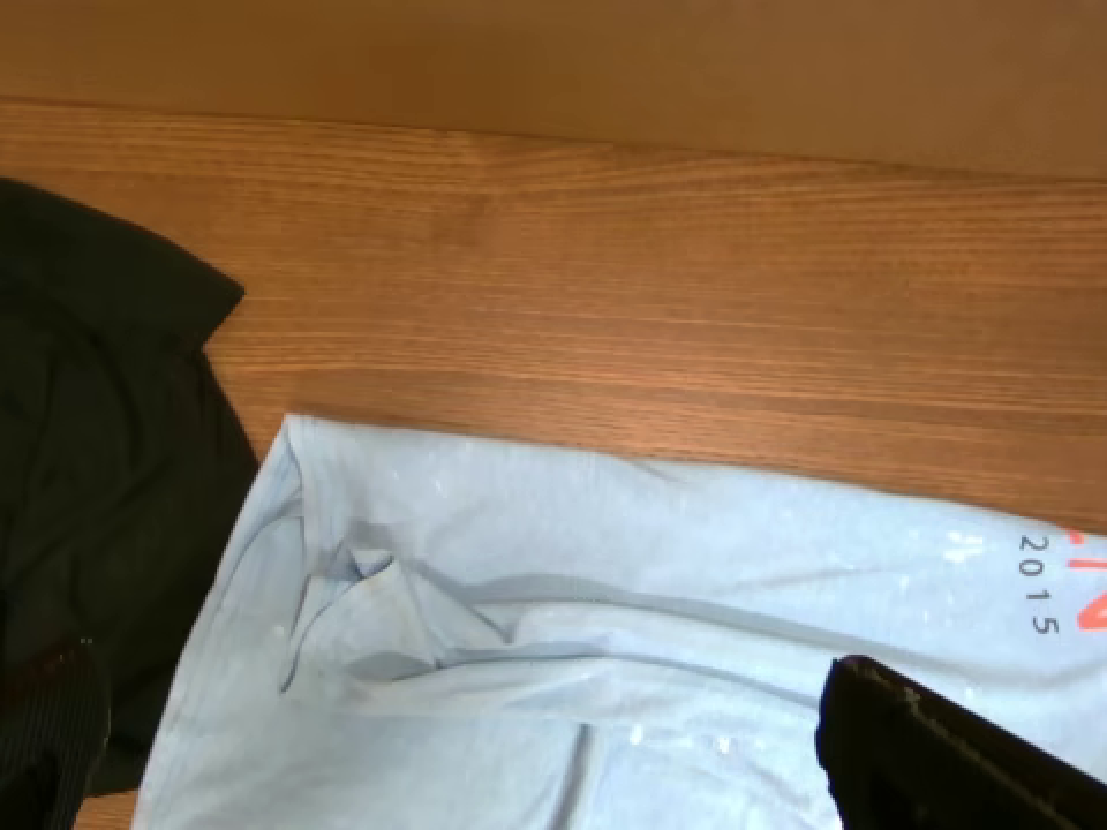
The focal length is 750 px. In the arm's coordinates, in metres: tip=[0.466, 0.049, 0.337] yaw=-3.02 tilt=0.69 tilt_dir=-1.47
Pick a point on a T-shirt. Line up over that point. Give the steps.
T-shirt: at (520, 637)
Going straight down, the gripper lands at: (450, 614)
Offset right in the image ≈ 0.039 m
Offset up in the image ≈ -0.012 m
Image right, in the arm's axes = (cos(yaw), sin(yaw)) = (cos(-3.02), sin(-3.02)) = (-0.993, -0.121)
Image up, in the arm's axes = (-sin(yaw), cos(yaw)) = (0.121, -0.993)
Move = offset right × image right + offset up × image up = 0.039 × (-0.993, -0.121) + (-0.012) × (0.121, -0.993) = (-0.040, 0.007) m
Goal = tip + move = (0.466, 0.049) + (-0.040, 0.007) = (0.426, 0.056) m
Distance to move = √((-0.040)² + 0.007²) = 0.041 m
Lined up to begin with (within 0.02 m)? 0.041 ≥ 0.02, so no
